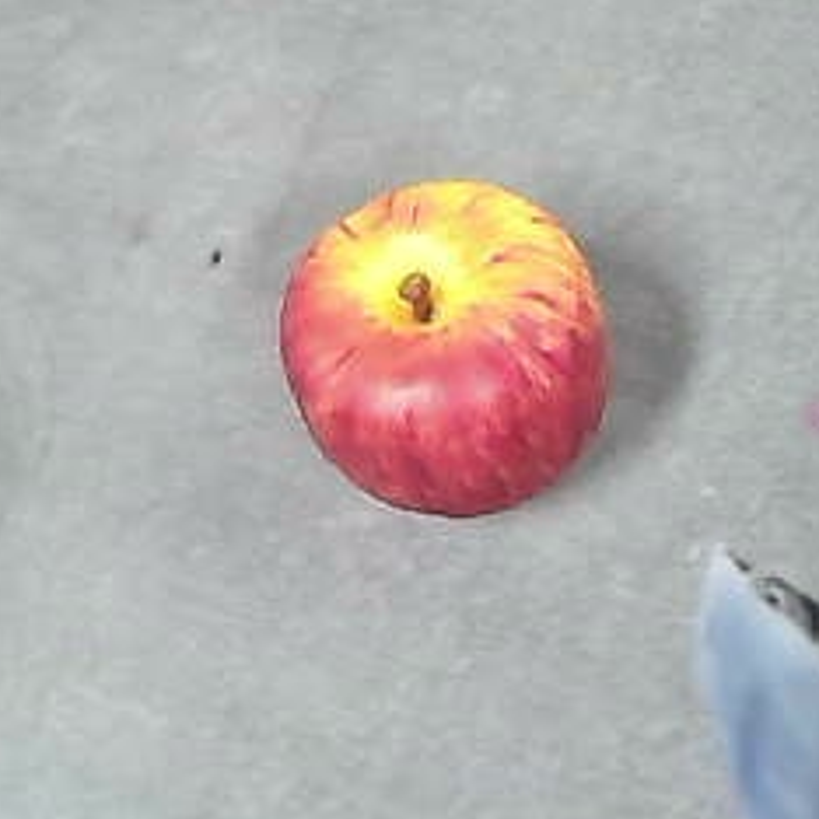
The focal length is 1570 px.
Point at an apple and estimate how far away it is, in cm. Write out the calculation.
Pixel: (442, 341)
Edge pixels: (375, 201), (524, 499)
Size in the image = sqrt((524 - 375)^2 + (499 - 201)^2) = 333 px
Real size: about 7.3 cm
Depth = focal length * real size / size in the image = 1570 * 7.3 / 333 = 34.4 cm
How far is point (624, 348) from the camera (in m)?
0.384
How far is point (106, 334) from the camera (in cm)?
42.3
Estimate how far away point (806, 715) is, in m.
0.117
